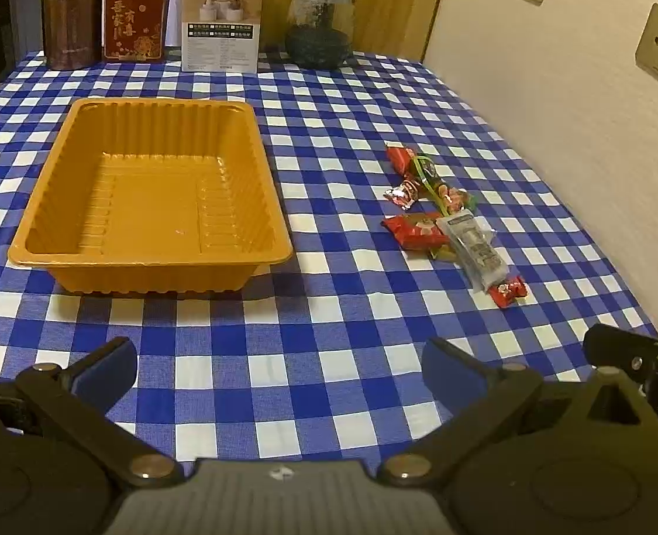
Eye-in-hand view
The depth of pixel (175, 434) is 26 centimeters.
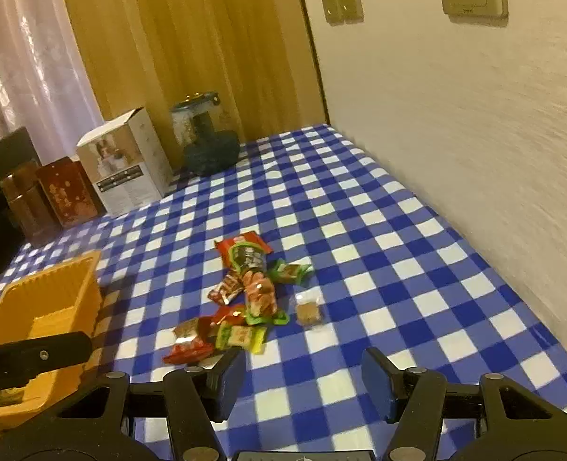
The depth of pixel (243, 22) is 68 centimeters.
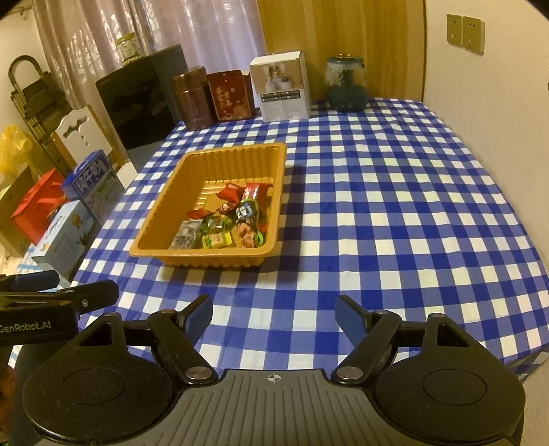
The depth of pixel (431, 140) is 51 centimeters.
